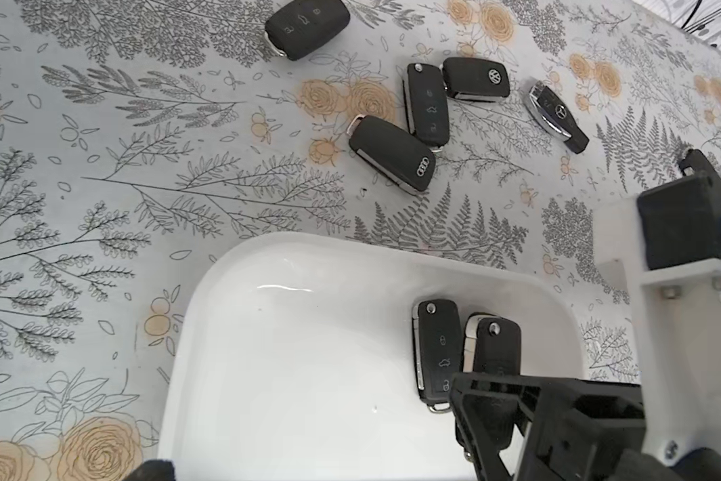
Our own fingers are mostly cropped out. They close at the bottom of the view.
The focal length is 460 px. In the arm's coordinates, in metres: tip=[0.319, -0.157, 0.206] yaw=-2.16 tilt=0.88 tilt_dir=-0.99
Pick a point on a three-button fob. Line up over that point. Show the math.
Three-button fob: at (426, 103)
Where the gripper would land: (242, 415)
Gap right in the picture: about 0.116 m
Gap up in the picture: about 0.210 m
Picture right, in the arm's axes = (cos(yaw), sin(yaw)) = (cos(-2.16), sin(-2.16)) = (-0.556, -0.831)
Picture up, in the arm's axes = (-sin(yaw), cos(yaw)) = (0.831, -0.556)
Move = gap right * picture right + gap up * picture up = 0.116 * (-0.556, -0.831) + 0.210 * (0.831, -0.556) = (0.110, -0.213) m
Goal = tip + move = (0.319, -0.157) + (0.110, -0.213) = (0.429, -0.370) m
Distance to move = sqrt(0.110^2 + (-0.213)^2) = 0.240 m
Lined up before the move (within 0.02 m)? 0.240 >= 0.02, so no
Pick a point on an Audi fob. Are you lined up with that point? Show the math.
Audi fob: at (392, 152)
Where the gripper would land: (242, 415)
Gap right in the picture: about 0.087 m
Gap up in the picture: about 0.164 m
Picture right, in the arm's axes = (cos(yaw), sin(yaw)) = (cos(-2.16), sin(-2.16)) = (-0.556, -0.831)
Picture up, in the arm's axes = (-sin(yaw), cos(yaw)) = (0.831, -0.556)
Move = gap right * picture right + gap up * picture up = 0.087 * (-0.556, -0.831) + 0.164 * (0.831, -0.556) = (0.088, -0.163) m
Goal = tip + move = (0.319, -0.157) + (0.088, -0.163) = (0.407, -0.320) m
Distance to move = sqrt(0.088^2 + (-0.163)^2) = 0.185 m
Lined up (within 0.02 m)? 0.185 >= 0.02, so no
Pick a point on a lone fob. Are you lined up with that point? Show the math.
Lone fob: at (308, 21)
Where the gripper would land: (242, 415)
Gap right in the picture: about 0.018 m
Gap up in the picture: about 0.247 m
Picture right, in the arm's axes = (cos(yaw), sin(yaw)) = (cos(-2.16), sin(-2.16)) = (-0.556, -0.831)
Picture up, in the arm's axes = (-sin(yaw), cos(yaw)) = (0.831, -0.556)
Move = gap right * picture right + gap up * picture up = 0.018 * (-0.556, -0.831) + 0.247 * (0.831, -0.556) = (0.195, -0.152) m
Goal = tip + move = (0.319, -0.157) + (0.195, -0.152) = (0.514, -0.309) m
Distance to move = sqrt(0.195^2 + (-0.152)^2) = 0.247 m
Lined up (within 0.02 m)? 0.247 >= 0.02, so no
